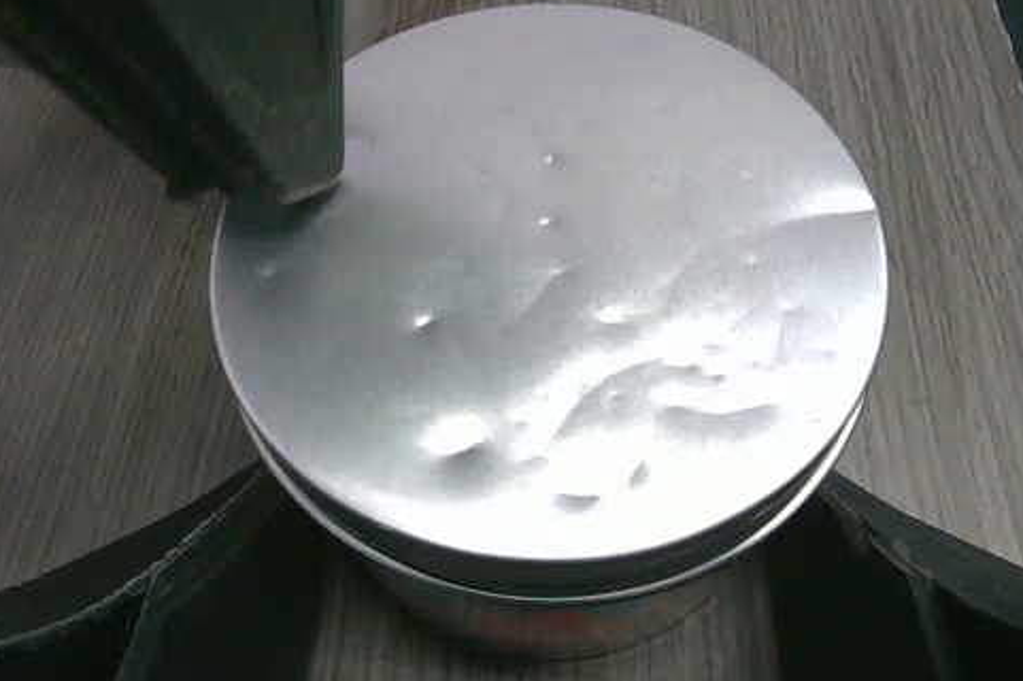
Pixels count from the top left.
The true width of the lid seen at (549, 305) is 3.1in.
